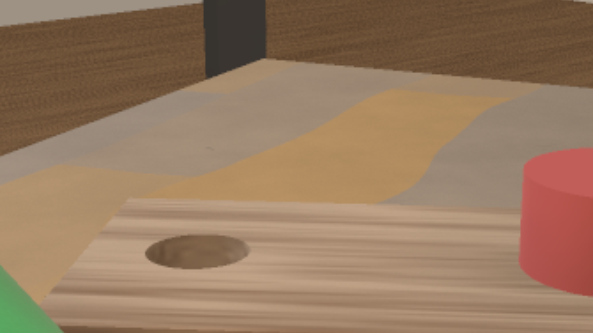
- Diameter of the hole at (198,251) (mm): 25
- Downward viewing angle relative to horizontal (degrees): 16
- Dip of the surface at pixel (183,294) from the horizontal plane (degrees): 0
